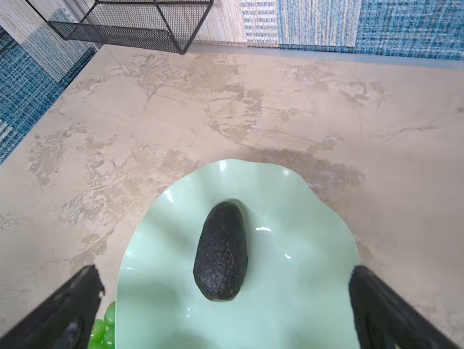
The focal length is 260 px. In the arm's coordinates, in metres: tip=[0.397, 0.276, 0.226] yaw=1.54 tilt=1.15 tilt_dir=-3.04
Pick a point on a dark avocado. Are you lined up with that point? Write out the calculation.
Dark avocado: pixel (220, 263)
Spot straight below the gripper: (280, 325)
Error right in the image: about -0.048 m
Error up in the image: about 0.047 m
Image right, in the arm's axes = (cos(yaw), sin(yaw)) = (cos(1.54), sin(1.54)) = (0.031, 1.000)
Image up, in the arm's axes = (-sin(yaw), cos(yaw)) = (-1.000, 0.031)
Move = error right * image right + error up * image up = -0.048 * (0.031, 1.000) + 0.047 * (-1.000, 0.031) = (-0.048, -0.047) m
Goal = tip + move = (0.397, 0.276) + (-0.048, -0.047) = (0.349, 0.229) m
Distance to move = sqrt((-0.048)^2 + (-0.047)^2) = 0.067 m
Lined up (within 0.02 m)? 0.067 >= 0.02, so no
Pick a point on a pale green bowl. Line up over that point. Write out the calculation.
Pale green bowl: pixel (285, 325)
Spot straight below the gripper: (280, 325)
Error right in the image: about 0.005 m
Error up in the image: about 0.000 m
Image right, in the arm's axes = (cos(yaw), sin(yaw)) = (cos(1.54), sin(1.54)) = (0.031, 1.000)
Image up, in the arm's axes = (-sin(yaw), cos(yaw)) = (-1.000, 0.031)
Move = error right * image right + error up * image up = 0.005 * (0.031, 1.000) + 0.000 * (-1.000, 0.031) = (0.000, 0.005) m
Goal = tip + move = (0.397, 0.276) + (0.000, 0.005) = (0.397, 0.281) m
Distance to move = sqrt(0.000^2 + 0.005^2) = 0.005 m
Lined up already (within 0.02 m)? 0.005 < 0.02, so yes
